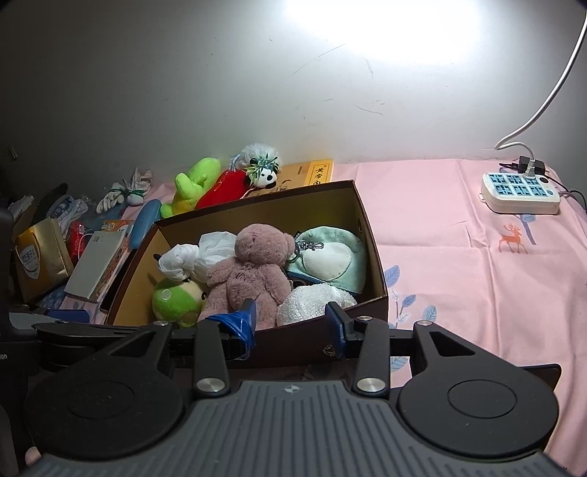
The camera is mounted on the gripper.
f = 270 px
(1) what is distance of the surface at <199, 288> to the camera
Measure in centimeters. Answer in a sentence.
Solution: Along the camera's viewing axis, the surface at <199, 288> is 35.5 centimeters out.
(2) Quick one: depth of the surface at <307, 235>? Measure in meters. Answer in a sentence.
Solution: The z-distance from the camera to the surface at <307, 235> is 0.365 meters.
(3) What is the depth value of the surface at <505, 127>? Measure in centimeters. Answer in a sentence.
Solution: The camera is separated from the surface at <505, 127> by 45.6 centimeters.
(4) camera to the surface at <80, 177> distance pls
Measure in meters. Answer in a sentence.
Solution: From the viewpoint of this photo, the surface at <80, 177> is 0.864 meters away.
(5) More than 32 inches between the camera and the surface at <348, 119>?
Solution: No
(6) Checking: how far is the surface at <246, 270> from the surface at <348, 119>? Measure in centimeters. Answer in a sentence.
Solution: The segment joining the surface at <246, 270> and the surface at <348, 119> has a length of 43.2 centimeters.
